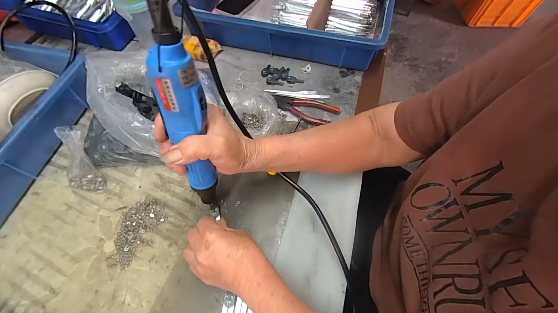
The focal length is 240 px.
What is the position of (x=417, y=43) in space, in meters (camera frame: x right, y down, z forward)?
(0.775, -0.631, 1.346)

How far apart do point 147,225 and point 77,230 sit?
10.2cm

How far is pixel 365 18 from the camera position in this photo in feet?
1.716

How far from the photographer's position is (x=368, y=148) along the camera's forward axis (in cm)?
31.3

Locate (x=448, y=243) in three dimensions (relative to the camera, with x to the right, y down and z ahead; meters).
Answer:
(0.158, 0.081, 0.224)

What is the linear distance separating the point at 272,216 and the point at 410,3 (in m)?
1.701

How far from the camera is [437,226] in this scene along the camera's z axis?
9.49 inches

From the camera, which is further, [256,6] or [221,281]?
[256,6]

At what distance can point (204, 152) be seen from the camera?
8.76 inches

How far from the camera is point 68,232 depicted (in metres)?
0.348

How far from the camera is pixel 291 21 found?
543 mm

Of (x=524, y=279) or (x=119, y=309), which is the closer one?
(x=524, y=279)

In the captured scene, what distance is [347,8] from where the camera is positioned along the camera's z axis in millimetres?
530

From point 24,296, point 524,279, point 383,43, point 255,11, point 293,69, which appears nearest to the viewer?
point 524,279

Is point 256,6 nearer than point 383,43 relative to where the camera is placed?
No

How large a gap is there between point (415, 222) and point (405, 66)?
1.290 metres

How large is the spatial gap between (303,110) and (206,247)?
29.0cm

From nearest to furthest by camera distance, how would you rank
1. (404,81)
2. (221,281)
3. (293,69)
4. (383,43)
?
(221,281), (383,43), (293,69), (404,81)

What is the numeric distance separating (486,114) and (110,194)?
478 millimetres

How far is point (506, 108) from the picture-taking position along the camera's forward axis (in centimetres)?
18.5

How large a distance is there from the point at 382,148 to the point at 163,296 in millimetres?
339

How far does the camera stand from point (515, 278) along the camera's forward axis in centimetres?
15.7

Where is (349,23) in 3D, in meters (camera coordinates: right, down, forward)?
(0.155, -0.292, 0.529)
